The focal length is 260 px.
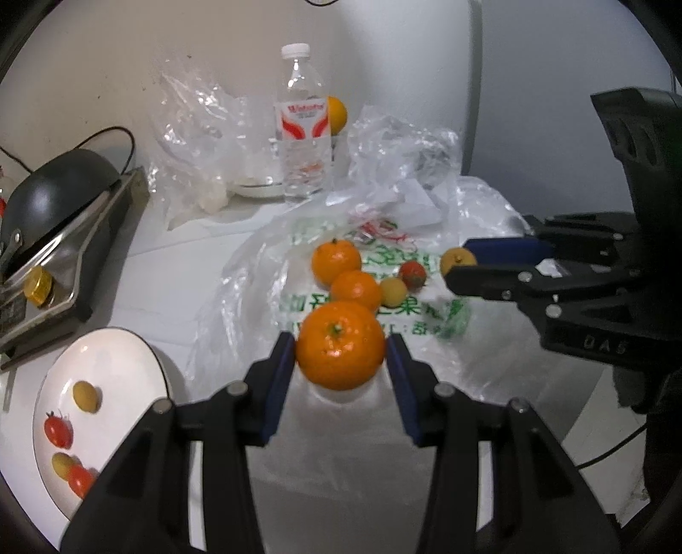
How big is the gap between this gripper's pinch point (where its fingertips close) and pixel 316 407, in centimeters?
5.9

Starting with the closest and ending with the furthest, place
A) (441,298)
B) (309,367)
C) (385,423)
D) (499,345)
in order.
(309,367) → (385,423) → (499,345) → (441,298)

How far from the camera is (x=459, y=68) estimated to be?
579 millimetres

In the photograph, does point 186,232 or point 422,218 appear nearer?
point 422,218

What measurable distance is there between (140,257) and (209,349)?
239 millimetres

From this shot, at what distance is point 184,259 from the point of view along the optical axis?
28.0 centimetres

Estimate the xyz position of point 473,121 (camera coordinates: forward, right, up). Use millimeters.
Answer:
(735, 490, 558)

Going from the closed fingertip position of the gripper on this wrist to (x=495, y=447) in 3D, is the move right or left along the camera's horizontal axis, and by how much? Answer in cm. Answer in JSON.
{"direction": "right", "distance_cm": 5.1}

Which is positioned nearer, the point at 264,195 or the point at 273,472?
the point at 273,472

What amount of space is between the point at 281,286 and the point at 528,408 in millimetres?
185

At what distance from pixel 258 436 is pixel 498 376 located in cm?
17.9

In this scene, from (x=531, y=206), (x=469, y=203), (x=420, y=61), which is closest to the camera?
(x=469, y=203)

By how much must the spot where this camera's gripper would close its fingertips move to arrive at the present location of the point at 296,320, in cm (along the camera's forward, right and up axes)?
(8.2, -3.4, -0.2)

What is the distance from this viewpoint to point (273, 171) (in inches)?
13.44

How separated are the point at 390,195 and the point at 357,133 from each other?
9.0cm

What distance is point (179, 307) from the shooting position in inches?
8.72

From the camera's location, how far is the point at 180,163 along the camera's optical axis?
0.265 m

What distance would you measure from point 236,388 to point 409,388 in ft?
0.189

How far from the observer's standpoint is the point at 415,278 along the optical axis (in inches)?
8.69

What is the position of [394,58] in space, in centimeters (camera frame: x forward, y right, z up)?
(51.0, 14.9, 58.4)

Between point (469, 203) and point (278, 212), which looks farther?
point (278, 212)

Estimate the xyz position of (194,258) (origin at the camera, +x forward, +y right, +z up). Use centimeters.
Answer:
(28.1, -17.4, 2.1)

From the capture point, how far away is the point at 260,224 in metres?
0.332

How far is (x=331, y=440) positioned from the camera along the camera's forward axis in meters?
0.138

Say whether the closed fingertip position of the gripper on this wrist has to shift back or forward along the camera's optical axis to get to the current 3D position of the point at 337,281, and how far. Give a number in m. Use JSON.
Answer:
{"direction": "forward", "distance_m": 0.066}

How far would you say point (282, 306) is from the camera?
0.206 m

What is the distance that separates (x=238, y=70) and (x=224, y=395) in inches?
24.28
